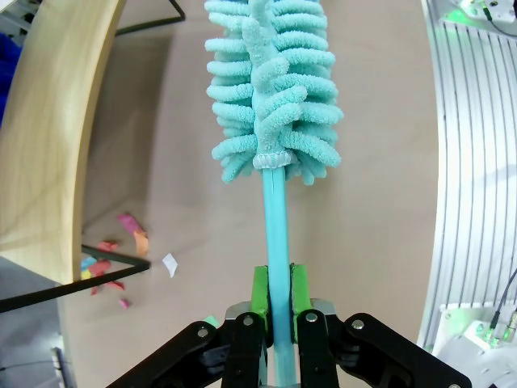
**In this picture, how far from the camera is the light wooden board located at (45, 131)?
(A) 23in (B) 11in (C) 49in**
B

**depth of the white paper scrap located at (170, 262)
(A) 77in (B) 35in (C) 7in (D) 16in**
D

